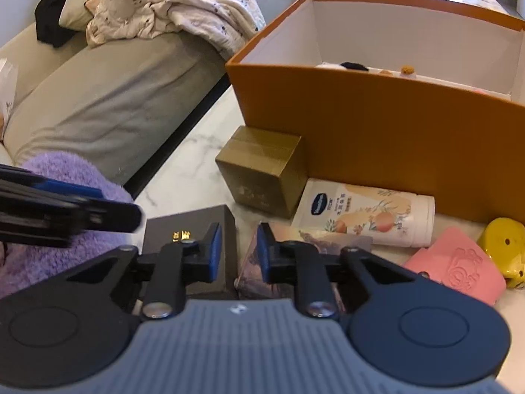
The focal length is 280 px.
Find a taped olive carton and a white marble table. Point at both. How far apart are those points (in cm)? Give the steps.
Taped olive carton: pixel (263, 169), depth ≈ 19.9 cm
White marble table: pixel (203, 135), depth ≈ 34.2 cm
Offset in the image plane ≈ 7.2 cm
Depth offset = 34.2 − 19.9 = 14.3 cm
Straight-line distance = √(offset in the image plane² + depth offset²) = √(7.2² + 14.3²) = 16.0 cm
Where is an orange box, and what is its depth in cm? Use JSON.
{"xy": [386, 132], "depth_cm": 16.5}
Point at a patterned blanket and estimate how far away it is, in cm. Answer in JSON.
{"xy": [173, 5], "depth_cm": 74.1}
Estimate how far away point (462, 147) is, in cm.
13.6
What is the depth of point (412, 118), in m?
0.146
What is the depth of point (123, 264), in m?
0.073
